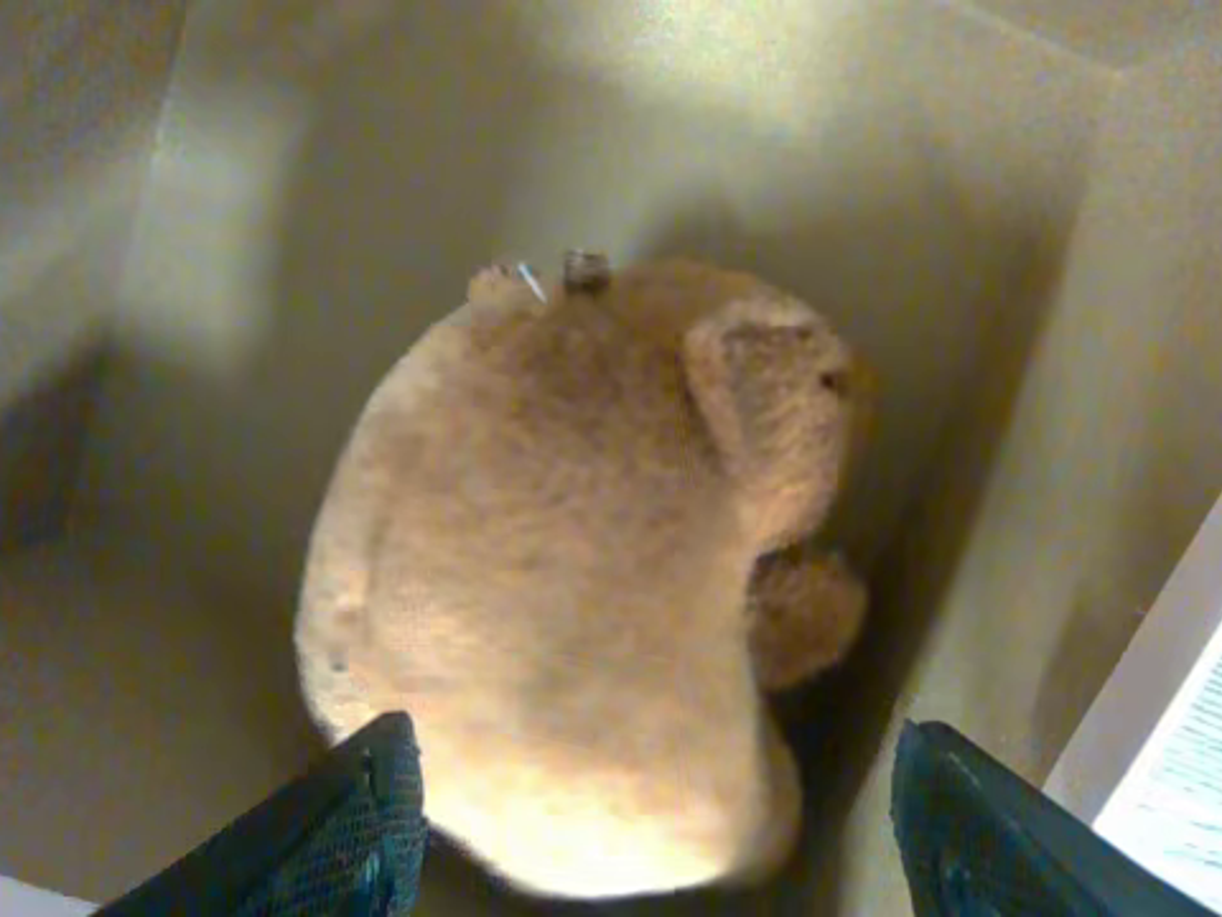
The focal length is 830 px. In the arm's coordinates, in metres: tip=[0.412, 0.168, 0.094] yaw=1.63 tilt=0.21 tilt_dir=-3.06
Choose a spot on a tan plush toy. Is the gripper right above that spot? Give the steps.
Tan plush toy: at (568, 589)
Spot straight below the gripper: (668, 622)
Error right in the picture ~ -0.016 m
Error up in the picture ~ 0.007 m
Picture right, in the arm's axes = (cos(yaw), sin(yaw)) = (cos(1.63), sin(1.63)) = (-0.059, 0.998)
Picture up, in the arm's axes = (-sin(yaw), cos(yaw)) = (-0.998, -0.059)
Move = error right * picture right + error up * picture up = -0.016 * (-0.059, 0.998) + 0.007 * (-0.998, -0.059) = (-0.006, -0.016) m
Goal = tip + move = (0.412, 0.168) + (-0.006, -0.016) = (0.406, 0.152) m
Length of the move = sqrt((-0.006)**2 + (-0.016)**2) = 0.017 m
Lined up (within 0.02 m)? 0.017 < 0.02, so yes
